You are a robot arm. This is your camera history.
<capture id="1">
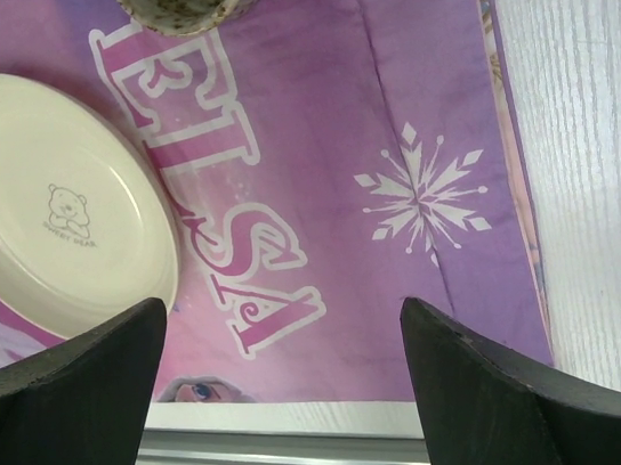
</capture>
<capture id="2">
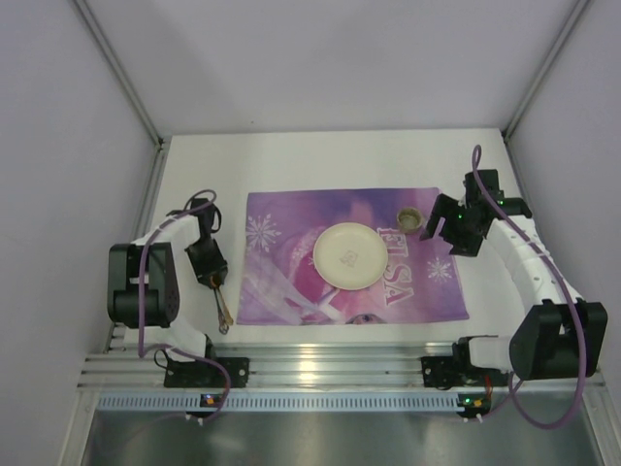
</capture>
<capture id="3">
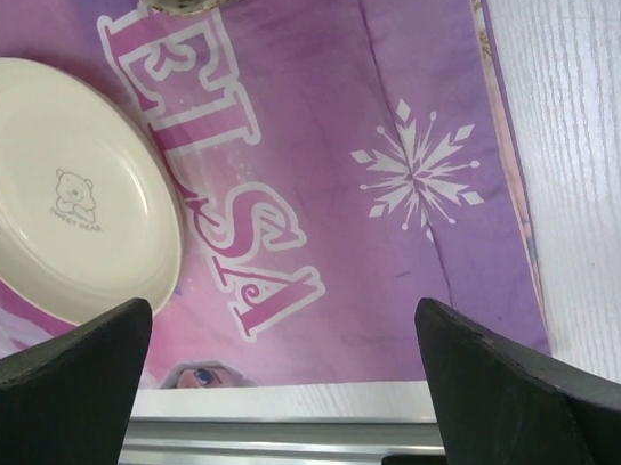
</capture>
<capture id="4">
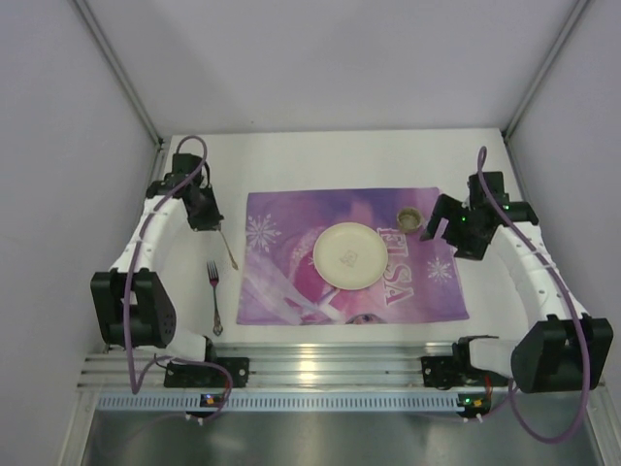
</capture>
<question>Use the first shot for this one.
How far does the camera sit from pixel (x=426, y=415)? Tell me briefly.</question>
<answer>The camera is 123 millimetres from pixel (x=426, y=415).</answer>
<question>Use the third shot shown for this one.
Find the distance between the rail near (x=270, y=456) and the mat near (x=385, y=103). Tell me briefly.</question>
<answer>Straight line: 325 millimetres.</answer>
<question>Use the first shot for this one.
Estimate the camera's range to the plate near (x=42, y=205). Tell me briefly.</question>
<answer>It's about 309 millimetres away.</answer>
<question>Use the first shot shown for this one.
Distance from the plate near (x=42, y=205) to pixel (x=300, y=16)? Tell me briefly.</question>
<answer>Around 225 millimetres, point to point.</answer>
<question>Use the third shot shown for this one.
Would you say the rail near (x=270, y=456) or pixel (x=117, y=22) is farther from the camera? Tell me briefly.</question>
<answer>The rail near (x=270, y=456), it's more distant.</answer>
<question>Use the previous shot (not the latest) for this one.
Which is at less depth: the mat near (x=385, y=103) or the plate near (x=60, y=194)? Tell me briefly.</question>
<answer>The mat is nearer the lens.</answer>
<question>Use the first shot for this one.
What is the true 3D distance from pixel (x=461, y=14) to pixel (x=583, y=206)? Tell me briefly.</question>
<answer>That's roughly 109 millimetres.</answer>
